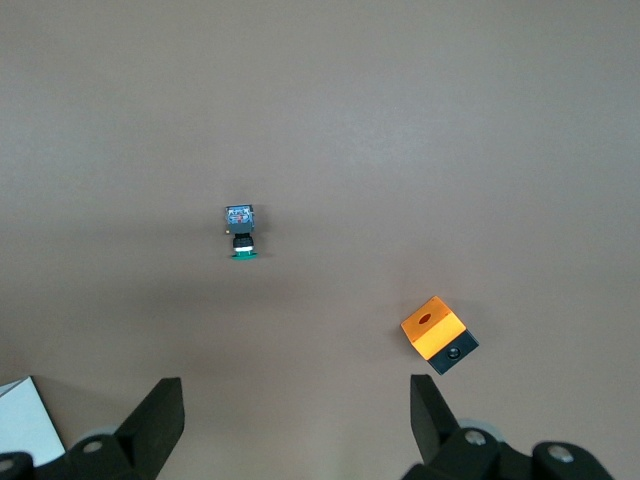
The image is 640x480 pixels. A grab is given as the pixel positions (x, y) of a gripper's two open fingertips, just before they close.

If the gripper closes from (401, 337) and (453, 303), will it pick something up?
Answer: Yes

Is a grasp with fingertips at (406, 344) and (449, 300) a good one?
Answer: Yes

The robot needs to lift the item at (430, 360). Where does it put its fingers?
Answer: [[416, 355], [464, 316]]

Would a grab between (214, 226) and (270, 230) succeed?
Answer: Yes

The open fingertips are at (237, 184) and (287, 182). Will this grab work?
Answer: No

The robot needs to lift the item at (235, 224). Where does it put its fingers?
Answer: [[223, 231], [262, 230]]

